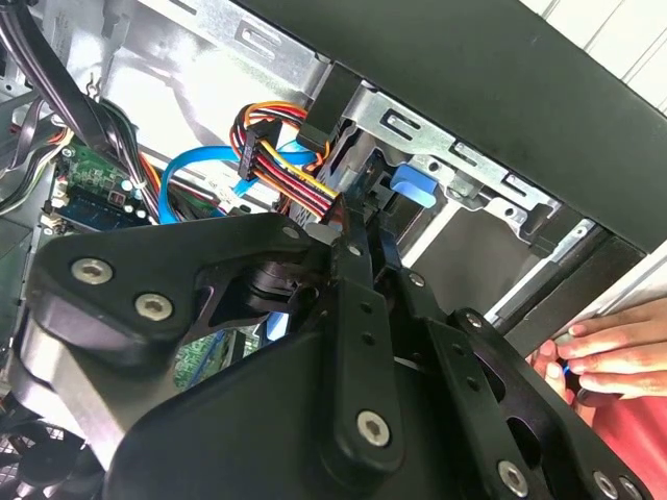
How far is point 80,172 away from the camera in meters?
0.292

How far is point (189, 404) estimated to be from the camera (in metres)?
0.063

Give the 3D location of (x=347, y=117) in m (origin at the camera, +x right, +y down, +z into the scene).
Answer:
(0.005, -0.039, 0.125)

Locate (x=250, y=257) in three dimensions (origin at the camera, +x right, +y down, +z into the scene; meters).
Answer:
(-0.020, 0.003, 0.100)

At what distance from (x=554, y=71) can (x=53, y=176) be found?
31.8cm

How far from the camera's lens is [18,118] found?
0.214 metres

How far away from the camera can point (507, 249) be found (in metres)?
0.196

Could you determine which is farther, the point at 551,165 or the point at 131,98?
the point at 131,98

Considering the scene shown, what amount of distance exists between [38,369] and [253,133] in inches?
3.93

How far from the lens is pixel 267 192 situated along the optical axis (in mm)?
263

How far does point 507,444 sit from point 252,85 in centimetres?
26.6

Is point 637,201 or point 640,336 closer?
point 637,201

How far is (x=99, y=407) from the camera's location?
0.212 ft

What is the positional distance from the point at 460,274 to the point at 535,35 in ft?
0.457

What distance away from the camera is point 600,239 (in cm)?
14.7

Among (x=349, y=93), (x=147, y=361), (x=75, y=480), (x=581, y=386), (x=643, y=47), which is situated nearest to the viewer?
(x=147, y=361)

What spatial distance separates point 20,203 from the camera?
29.9 centimetres

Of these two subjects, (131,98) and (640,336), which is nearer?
(131,98)

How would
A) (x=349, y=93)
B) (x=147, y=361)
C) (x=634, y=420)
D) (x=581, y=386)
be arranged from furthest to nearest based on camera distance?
1. (x=634, y=420)
2. (x=581, y=386)
3. (x=349, y=93)
4. (x=147, y=361)

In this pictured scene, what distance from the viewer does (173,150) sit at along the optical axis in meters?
0.302

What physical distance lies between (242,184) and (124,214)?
11.5cm

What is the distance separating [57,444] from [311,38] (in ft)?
1.244

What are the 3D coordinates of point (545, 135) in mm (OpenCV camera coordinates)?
(64, -34, 124)
